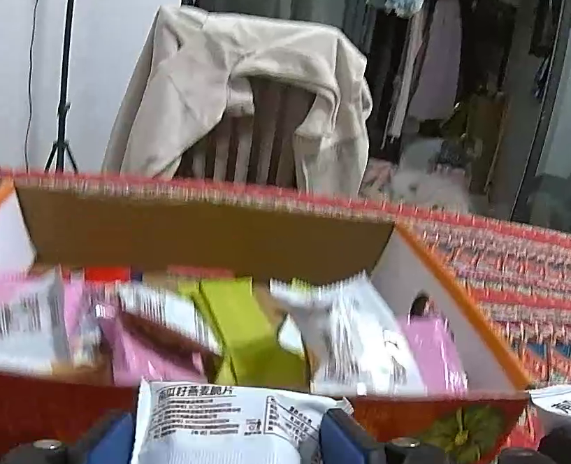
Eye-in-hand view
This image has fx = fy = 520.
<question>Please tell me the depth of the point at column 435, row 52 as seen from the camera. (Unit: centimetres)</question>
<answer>318.0</answer>
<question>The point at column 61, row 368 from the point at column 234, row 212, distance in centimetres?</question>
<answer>22.3</answer>
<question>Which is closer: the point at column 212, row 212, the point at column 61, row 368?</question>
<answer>point at column 61, row 368</answer>
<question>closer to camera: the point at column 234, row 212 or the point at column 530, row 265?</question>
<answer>point at column 234, row 212</answer>
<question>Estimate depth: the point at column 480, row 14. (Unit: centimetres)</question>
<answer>339.0</answer>
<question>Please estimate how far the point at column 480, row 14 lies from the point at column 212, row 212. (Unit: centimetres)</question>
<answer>368.9</answer>
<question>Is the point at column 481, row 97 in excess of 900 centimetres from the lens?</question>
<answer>No.</answer>
